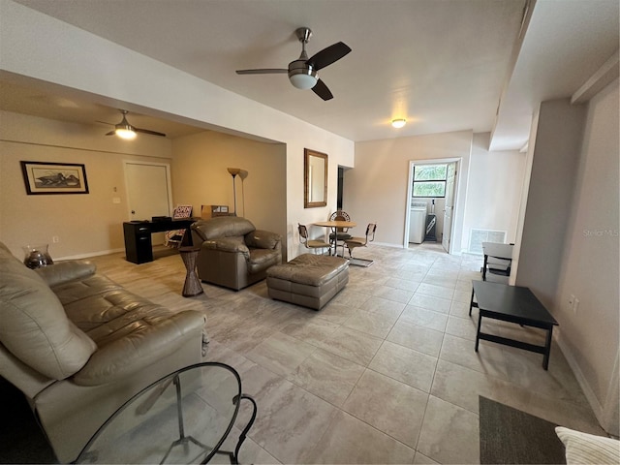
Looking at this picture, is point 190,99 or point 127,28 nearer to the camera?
point 127,28

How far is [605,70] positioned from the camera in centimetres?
170

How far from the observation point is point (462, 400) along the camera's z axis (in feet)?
5.35

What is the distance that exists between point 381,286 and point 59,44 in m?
4.19

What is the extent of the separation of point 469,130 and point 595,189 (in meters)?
3.72

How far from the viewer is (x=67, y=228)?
4801mm

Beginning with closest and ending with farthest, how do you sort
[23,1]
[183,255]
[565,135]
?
[23,1] < [565,135] < [183,255]

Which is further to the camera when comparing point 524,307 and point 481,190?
point 481,190

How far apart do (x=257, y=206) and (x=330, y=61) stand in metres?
3.11

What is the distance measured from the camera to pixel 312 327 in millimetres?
2506

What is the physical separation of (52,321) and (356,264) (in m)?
4.16

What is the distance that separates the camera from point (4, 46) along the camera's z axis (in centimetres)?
169

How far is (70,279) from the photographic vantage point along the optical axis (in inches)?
94.2

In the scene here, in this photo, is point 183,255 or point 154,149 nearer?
point 183,255

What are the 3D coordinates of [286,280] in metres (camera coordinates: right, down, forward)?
(-0.29, 0.59, 2.95)

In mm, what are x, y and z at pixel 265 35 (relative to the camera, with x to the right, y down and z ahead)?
(-380, -1699, 2072)

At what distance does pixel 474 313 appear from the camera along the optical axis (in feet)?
9.16

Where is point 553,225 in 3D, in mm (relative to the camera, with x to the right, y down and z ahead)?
(2473, -74, 2441)

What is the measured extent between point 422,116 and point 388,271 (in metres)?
2.77

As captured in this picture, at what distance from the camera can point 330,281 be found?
295cm

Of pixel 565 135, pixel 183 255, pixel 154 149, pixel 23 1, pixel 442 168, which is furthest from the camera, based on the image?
pixel 442 168

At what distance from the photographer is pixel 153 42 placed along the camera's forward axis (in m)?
2.19

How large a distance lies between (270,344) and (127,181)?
554 centimetres
